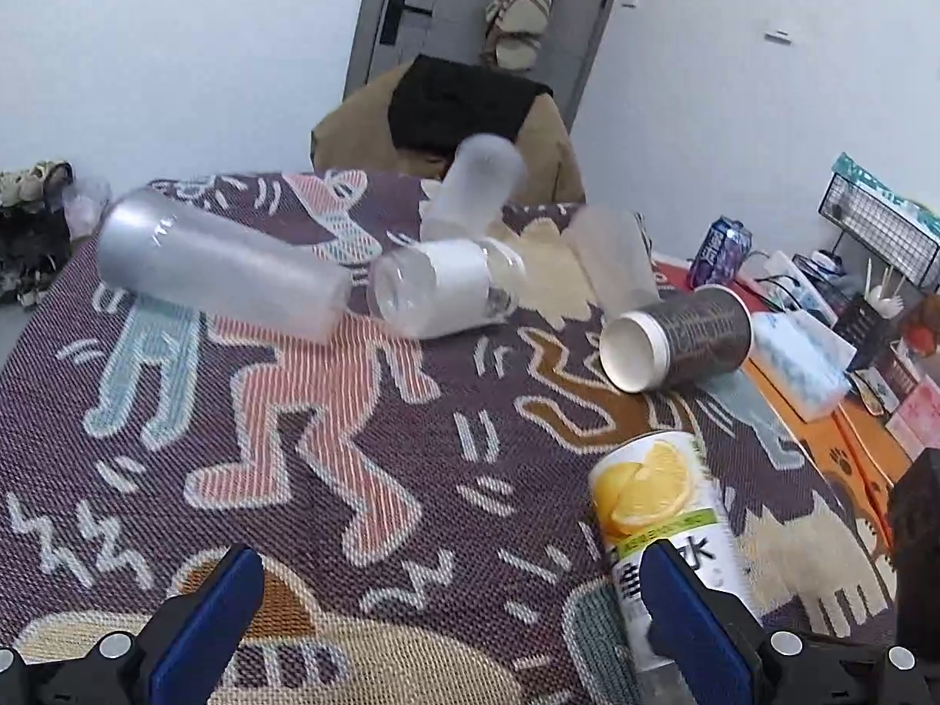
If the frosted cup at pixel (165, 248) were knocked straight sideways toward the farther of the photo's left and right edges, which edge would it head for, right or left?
right
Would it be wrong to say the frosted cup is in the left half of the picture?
no
